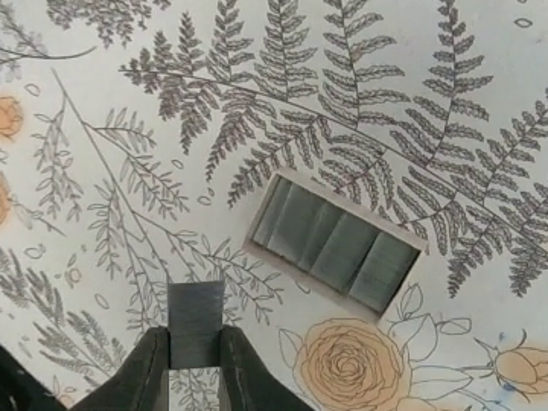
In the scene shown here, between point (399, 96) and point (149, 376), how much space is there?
12.5 cm

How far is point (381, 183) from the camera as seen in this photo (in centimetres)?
19.9

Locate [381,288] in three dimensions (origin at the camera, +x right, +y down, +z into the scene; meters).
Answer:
(0.034, 0.027, 0.194)

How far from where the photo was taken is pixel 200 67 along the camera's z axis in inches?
8.37

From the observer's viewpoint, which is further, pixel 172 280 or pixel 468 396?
pixel 172 280

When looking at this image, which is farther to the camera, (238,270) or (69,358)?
(69,358)

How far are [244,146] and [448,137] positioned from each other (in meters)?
0.066

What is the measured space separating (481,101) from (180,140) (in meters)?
0.101

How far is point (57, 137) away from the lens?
9.41 inches

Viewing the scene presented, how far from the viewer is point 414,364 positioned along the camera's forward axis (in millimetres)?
207

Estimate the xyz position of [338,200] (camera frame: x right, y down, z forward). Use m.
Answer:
(0.020, -0.001, 0.197)

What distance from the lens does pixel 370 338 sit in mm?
210

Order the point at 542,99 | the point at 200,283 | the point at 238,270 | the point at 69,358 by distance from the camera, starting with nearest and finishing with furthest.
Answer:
the point at 200,283 < the point at 542,99 < the point at 238,270 < the point at 69,358

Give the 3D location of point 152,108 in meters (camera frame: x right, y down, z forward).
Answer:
(-0.045, -0.036, 0.222)

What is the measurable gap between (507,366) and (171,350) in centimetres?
11.7

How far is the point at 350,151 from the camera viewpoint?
20.1 cm

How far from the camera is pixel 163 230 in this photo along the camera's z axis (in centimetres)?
23.0

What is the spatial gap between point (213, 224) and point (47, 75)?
9.0 cm

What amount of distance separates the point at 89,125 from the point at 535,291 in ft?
0.551

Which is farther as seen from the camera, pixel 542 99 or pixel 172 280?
pixel 172 280

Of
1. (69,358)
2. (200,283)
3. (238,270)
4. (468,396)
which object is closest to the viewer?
(200,283)

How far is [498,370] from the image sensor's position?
0.198 m

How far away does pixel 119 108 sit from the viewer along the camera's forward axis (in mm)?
227
